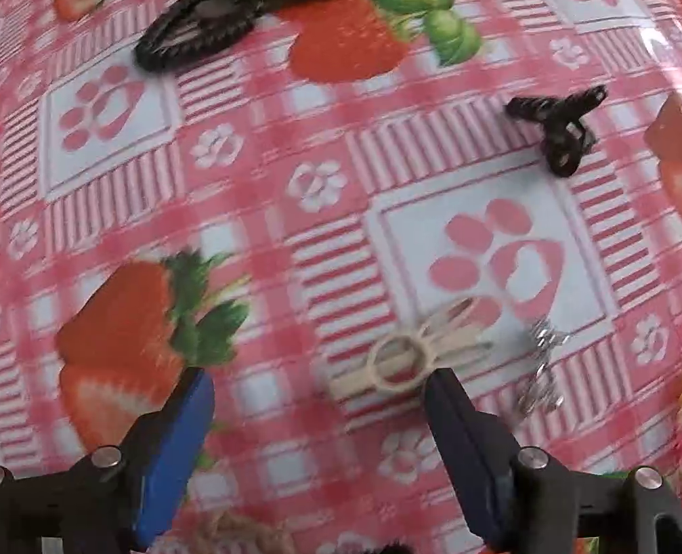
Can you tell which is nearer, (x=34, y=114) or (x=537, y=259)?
(x=537, y=259)

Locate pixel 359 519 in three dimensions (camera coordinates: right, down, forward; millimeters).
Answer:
(7, 78, 118)

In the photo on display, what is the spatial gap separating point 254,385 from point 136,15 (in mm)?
189

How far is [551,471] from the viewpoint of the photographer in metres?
0.063

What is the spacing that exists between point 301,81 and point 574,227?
11.6 cm

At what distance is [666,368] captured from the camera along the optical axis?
12.0cm

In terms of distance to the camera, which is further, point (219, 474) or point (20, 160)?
point (20, 160)

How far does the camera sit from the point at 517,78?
14.5 centimetres

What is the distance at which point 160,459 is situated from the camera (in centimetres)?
6.9

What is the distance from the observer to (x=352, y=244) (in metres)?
0.135

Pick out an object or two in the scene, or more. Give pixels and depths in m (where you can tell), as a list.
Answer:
- beige hair clip (410, 357): 0.128 m
- black hair tie (198, 25)
- silver charm (542, 364): 0.125 m

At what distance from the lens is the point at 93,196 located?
0.145m

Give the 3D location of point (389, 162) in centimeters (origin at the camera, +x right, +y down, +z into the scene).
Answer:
(1.7, -3.9, 14.0)

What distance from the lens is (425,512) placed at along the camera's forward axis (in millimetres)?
118

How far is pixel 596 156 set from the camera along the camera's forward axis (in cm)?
13.7

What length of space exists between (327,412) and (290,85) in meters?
0.119
